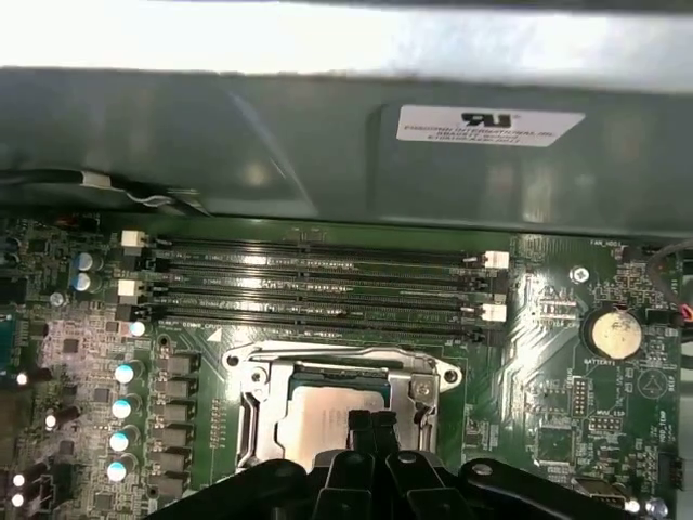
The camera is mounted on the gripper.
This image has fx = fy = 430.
Give the 3D distance separating the silver cpu cover at (257, 403) and the coin battery at (612, 330).
=> 5.9 inches
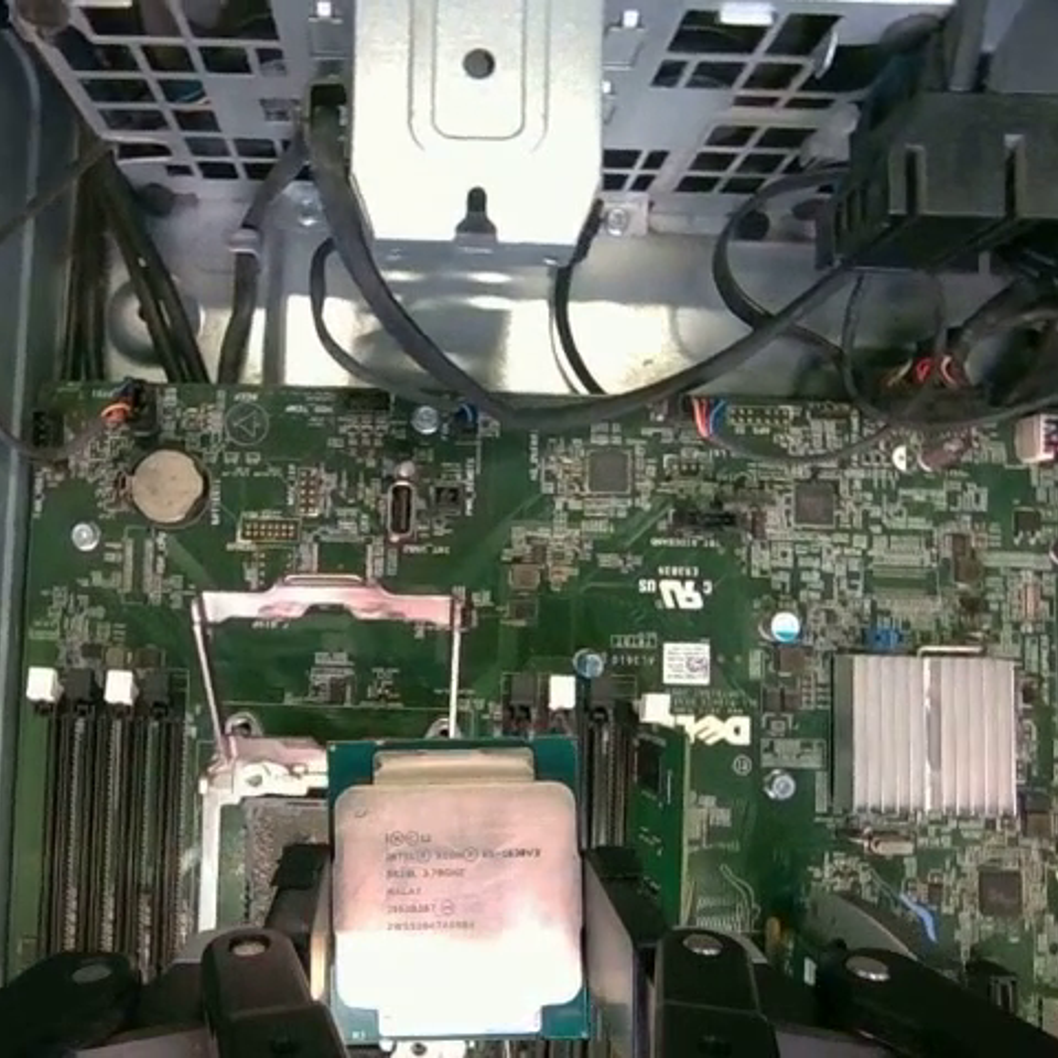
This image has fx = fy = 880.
Give the 3D distance separating the cpu cover at (327, 600) and the finned silver heatsink at (922, 732).
=> 6.4 inches
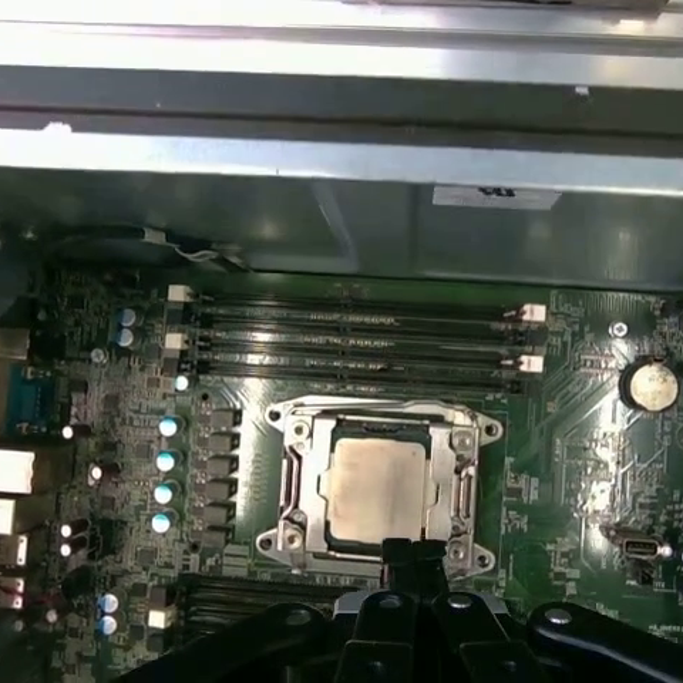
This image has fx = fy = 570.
Give the 3D distance separating the silver cpu cover at (296, 475) and the coin battery at (653, 386).
=> 6.1 inches
